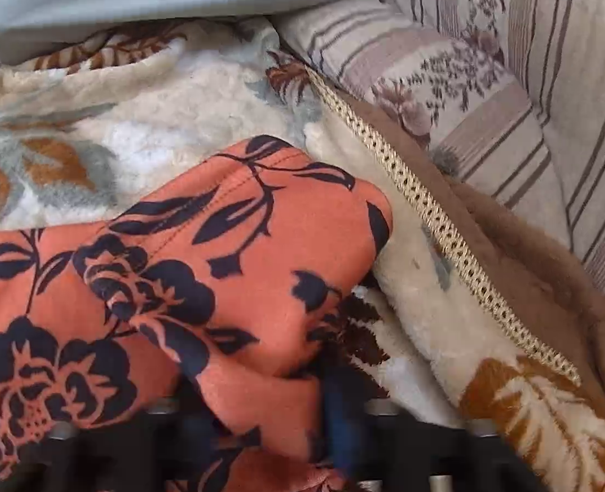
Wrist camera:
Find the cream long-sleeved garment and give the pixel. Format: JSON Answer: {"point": null}
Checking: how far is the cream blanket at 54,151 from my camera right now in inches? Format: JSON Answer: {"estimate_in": 5.9}
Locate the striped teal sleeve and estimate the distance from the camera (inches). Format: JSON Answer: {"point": null, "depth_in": null}
